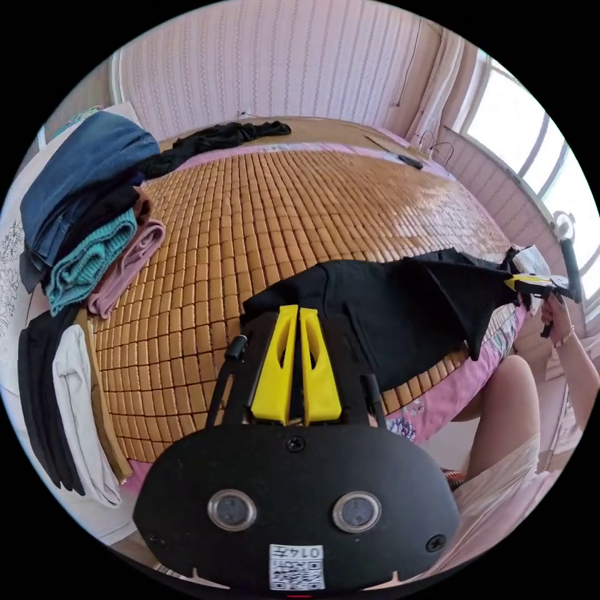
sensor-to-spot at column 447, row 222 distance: 46.5 cm
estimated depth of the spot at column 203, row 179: 41.9 cm
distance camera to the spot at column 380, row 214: 40.9 cm
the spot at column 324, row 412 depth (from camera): 6.1 cm
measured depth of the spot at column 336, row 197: 41.6 cm
